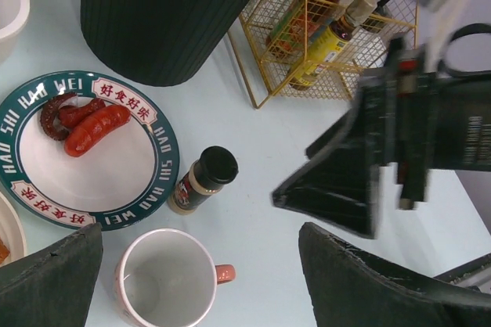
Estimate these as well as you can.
(1) left or right of the gripper, the green-rimmed plate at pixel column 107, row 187? Format: JSON
Solution: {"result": "left"}
(2) How far laterally do the gripper fingers have to travel to be aligned with the mug? Use centimetres. Format: JSON Positive means right.
Solution: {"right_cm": -3}
